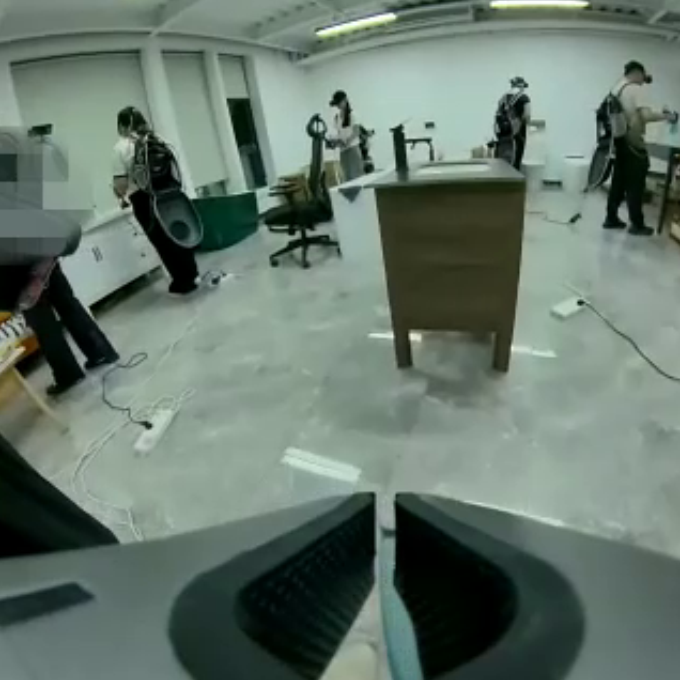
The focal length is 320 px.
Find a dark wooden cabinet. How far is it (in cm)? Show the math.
Location: (450, 255)
Opposite edges: (386, 277), (520, 266)
Size in pixels = √((520 − 386)² + (277 − 266)²) = 134 px
True size ≈ 45.6 cm
Depth = focal length × true size / size in pixels = 320 × 45.6 / 134 = 108.9 cm
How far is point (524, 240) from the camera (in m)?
2.504
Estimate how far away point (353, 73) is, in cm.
429.4
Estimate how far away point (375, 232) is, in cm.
229.1
